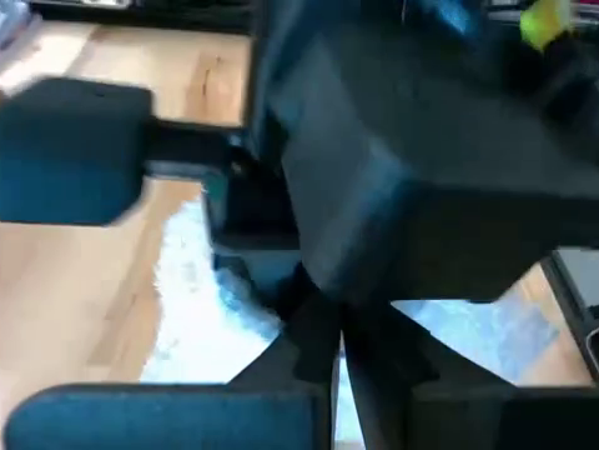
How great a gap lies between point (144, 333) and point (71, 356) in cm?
4.0

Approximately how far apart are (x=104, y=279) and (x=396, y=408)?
24.8cm

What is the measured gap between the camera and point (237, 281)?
16.2 centimetres

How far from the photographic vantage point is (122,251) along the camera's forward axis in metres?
0.281

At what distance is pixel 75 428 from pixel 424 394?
4.1 centimetres

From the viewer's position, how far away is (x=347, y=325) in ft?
0.298

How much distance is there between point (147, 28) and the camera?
0.489 meters

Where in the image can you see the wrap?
(199, 335)

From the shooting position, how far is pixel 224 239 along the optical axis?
0.475ft

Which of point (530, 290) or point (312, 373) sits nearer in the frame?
point (312, 373)

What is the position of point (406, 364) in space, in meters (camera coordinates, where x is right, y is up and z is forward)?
(0.017, -0.022, 0.063)

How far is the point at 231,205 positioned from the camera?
14.3 centimetres

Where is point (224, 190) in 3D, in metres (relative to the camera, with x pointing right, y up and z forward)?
(-0.026, 0.012, 0.141)

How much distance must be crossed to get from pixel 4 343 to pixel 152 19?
413 millimetres

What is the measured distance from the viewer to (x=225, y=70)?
44.3 cm

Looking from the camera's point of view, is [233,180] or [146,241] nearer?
[233,180]

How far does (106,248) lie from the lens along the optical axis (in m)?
0.282

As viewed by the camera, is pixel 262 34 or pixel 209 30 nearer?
pixel 262 34
